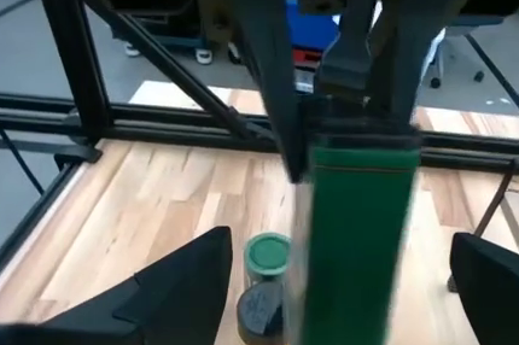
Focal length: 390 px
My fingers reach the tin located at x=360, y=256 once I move 0.4cm right, 0.2cm down and 0.2cm back.
